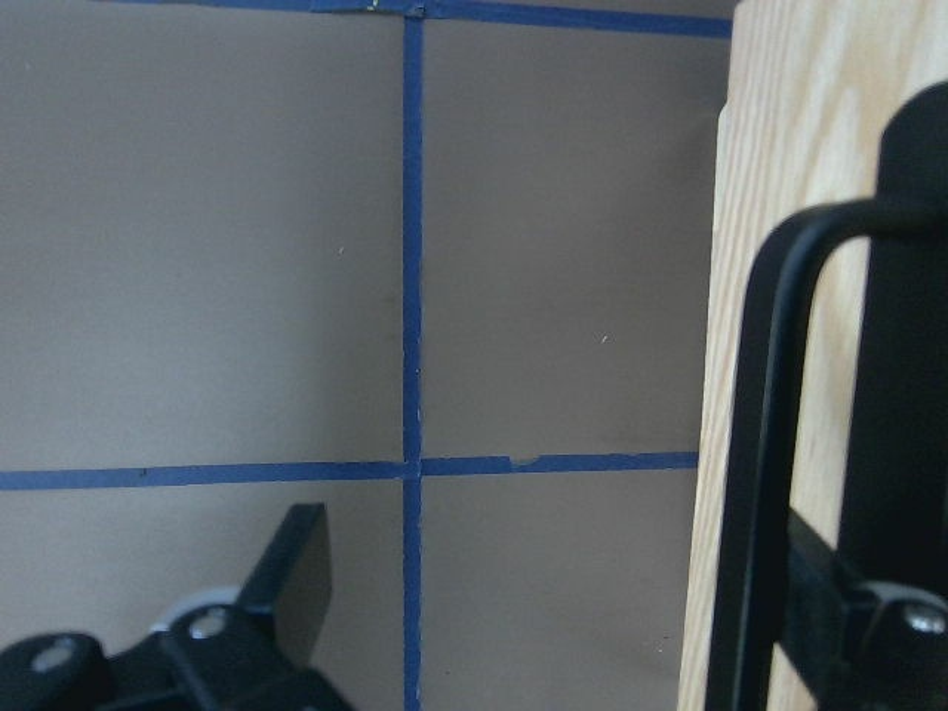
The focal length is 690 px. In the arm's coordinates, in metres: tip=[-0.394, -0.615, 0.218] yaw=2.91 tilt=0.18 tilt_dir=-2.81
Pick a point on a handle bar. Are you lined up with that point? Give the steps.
Handle bar: pixel (763, 445)
Going straight down, the gripper lands at: (454, 382)
Error right in the image: about 0.031 m
Error up in the image: about 0.027 m (measured in the arm's xy plane; from this camera angle, the point appears below the landing spot)
Image right, in the arm's axes = (cos(yaw), sin(yaw)) = (cos(2.91), sin(2.91)) = (-0.973, 0.230)
Image up, in the arm's axes = (-sin(yaw), cos(yaw)) = (-0.230, -0.973)
Move = error right * image right + error up * image up = 0.031 * (-0.973, 0.230) + 0.027 * (-0.230, -0.973) = (-0.036, -0.019) m
Target = tip + move = (-0.394, -0.615) + (-0.036, -0.019) = (-0.430, -0.634) m
Distance to move = sqrt((-0.036)^2 + (-0.019)^2) = 0.041 m
Lined up (within 0.02 m)? 0.041 >= 0.02, so no
